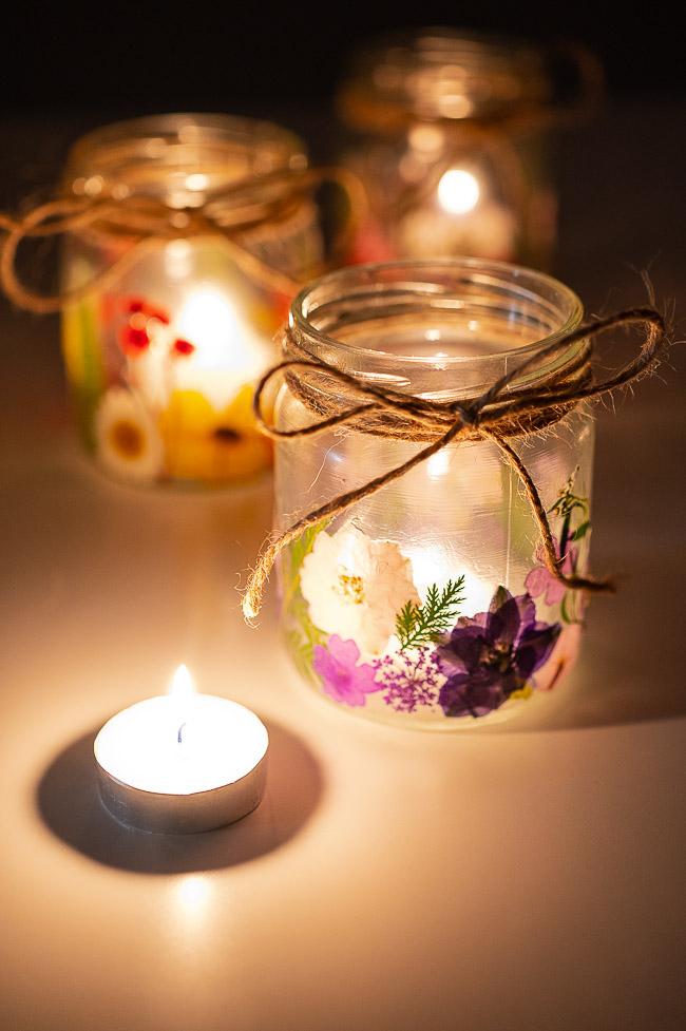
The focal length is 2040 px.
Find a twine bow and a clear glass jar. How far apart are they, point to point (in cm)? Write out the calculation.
Twine bow: pixel (455, 424), depth ≈ 44.5 cm
Clear glass jar: pixel (440, 512), depth ≈ 47.4 cm
Offset across the image ≈ 1.9 cm
Depth offset = 47.4 - 44.5 = 2.9 cm
Distance = √(offset across the image² + depth offset²) = √(1.9² + 2.9²) = 3.5 cm
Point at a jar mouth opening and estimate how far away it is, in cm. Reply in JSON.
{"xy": [429, 306], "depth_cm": 53.5}
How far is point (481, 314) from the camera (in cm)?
52.9
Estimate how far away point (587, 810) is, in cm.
46.7
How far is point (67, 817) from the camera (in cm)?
46.4
